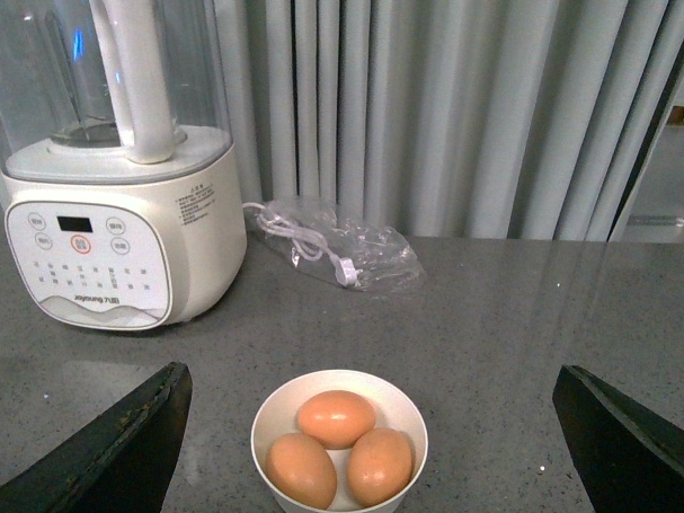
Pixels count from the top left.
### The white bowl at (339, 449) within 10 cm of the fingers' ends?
no

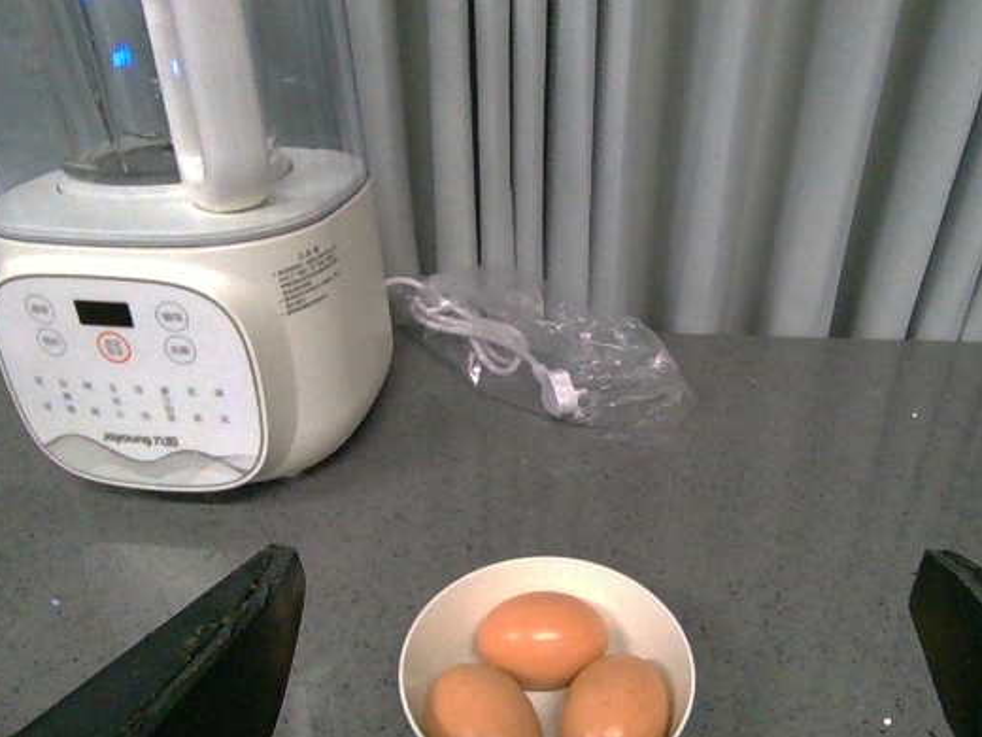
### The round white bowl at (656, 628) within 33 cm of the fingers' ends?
yes

